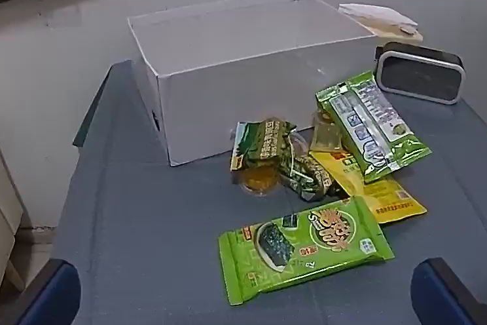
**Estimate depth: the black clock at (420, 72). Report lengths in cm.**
Close to 56.5 cm.

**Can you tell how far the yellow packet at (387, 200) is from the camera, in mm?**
About 401 mm from the camera.

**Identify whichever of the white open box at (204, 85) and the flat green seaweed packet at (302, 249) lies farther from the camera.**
I'd go with the white open box.

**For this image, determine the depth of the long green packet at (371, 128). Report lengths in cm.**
The depth is 43.9 cm.

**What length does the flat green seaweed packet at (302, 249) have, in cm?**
15.2 cm.

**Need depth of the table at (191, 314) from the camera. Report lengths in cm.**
32.0 cm, roughly.

